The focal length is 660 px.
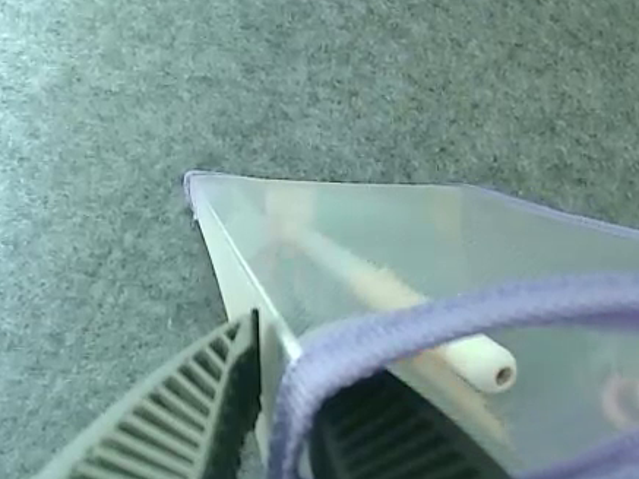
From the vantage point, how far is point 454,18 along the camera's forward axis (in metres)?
0.363

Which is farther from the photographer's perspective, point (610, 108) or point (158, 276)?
point (610, 108)

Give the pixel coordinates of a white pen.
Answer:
(477, 365)

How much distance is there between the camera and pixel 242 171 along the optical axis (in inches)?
11.95

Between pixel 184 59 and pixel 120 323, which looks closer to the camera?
pixel 120 323

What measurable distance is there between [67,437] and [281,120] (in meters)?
0.166

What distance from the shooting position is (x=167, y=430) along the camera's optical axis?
0.101 meters

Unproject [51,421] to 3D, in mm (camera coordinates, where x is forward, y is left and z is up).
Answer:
(254, 102, -69)

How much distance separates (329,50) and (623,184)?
176 millimetres

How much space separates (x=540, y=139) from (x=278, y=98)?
144 mm

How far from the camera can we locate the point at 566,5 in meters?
0.389

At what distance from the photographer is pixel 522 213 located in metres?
0.321

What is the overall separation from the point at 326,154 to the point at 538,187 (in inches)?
4.56

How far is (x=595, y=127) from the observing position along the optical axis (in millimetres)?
368

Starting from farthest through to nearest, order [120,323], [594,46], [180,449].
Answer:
[594,46], [120,323], [180,449]

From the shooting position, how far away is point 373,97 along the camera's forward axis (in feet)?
1.098

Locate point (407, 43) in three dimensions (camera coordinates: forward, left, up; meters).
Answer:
(0.350, -0.047, 0.105)

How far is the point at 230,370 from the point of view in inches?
4.63
